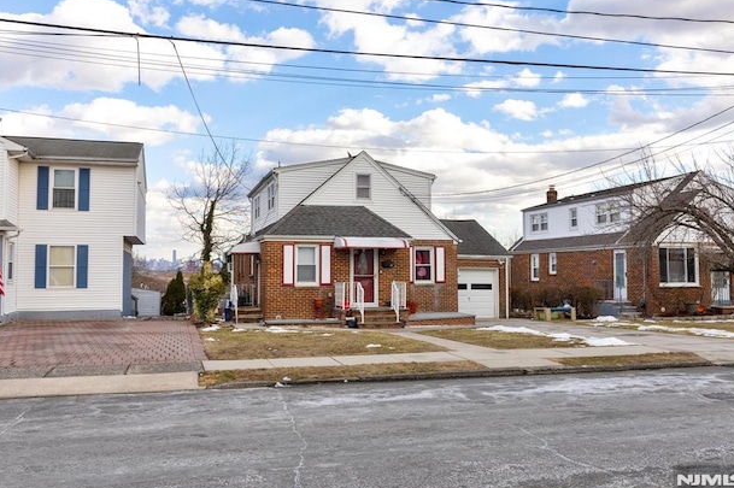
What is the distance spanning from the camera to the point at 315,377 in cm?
1105

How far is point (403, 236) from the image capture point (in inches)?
936

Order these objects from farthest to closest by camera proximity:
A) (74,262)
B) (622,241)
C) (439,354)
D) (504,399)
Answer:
(622,241)
(74,262)
(439,354)
(504,399)

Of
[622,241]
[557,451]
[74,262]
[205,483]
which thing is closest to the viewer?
[205,483]

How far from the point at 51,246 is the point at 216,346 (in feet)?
42.0

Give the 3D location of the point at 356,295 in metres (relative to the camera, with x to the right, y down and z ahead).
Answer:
(-0.40, 1.88, 22.91)

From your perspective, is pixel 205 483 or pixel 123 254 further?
pixel 123 254

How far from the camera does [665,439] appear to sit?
698 cm

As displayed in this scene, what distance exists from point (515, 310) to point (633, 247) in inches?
298

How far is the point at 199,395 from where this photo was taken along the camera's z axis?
9843mm

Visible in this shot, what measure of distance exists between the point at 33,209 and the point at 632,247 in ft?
85.3

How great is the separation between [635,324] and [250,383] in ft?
57.6

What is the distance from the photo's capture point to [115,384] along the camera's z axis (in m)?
10.5

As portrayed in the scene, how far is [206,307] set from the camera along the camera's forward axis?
2145 cm

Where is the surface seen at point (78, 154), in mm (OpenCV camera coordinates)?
(-11193, -3464, 24461)

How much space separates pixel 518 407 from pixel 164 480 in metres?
5.03

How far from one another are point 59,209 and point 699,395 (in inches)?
887

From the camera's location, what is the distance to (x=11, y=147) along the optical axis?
22392 millimetres

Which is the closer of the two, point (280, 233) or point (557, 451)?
point (557, 451)

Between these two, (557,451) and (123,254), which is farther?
(123,254)

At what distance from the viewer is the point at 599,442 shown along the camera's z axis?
6.84 meters

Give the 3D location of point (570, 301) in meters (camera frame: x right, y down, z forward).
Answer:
(10.22, 2.90, 31.75)

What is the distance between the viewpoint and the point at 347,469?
587 cm
